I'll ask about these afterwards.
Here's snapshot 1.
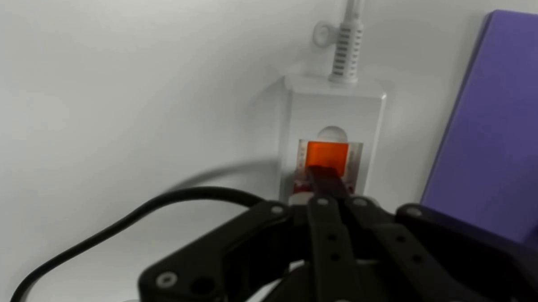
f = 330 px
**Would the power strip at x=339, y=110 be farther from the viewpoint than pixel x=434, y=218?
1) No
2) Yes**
2

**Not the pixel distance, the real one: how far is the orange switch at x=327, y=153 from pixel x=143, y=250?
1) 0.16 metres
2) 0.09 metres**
1

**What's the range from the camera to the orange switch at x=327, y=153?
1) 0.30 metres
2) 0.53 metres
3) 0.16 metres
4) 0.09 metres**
3

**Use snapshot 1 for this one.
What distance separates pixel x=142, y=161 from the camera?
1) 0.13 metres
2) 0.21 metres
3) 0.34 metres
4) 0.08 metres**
2

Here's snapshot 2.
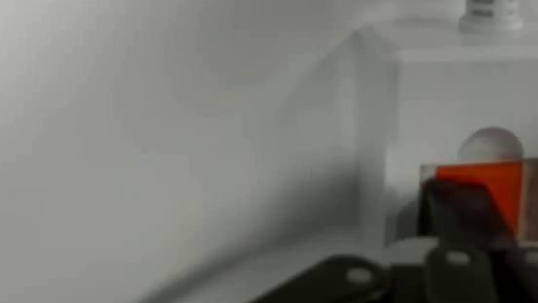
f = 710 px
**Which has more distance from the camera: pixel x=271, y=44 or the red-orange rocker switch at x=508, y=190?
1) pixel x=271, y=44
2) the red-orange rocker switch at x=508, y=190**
1

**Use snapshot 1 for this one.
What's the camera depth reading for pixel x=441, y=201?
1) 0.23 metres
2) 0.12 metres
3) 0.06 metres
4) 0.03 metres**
1

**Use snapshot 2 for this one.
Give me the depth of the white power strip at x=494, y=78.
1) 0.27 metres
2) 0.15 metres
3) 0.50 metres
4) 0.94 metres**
2

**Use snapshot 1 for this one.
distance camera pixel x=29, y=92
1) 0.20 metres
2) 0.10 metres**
1

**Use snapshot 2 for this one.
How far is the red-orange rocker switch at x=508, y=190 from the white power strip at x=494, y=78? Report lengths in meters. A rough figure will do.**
0.03 metres

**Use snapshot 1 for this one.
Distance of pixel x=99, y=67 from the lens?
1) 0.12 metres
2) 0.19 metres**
2

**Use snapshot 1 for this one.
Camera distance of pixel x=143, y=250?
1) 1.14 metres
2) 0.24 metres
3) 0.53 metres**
2

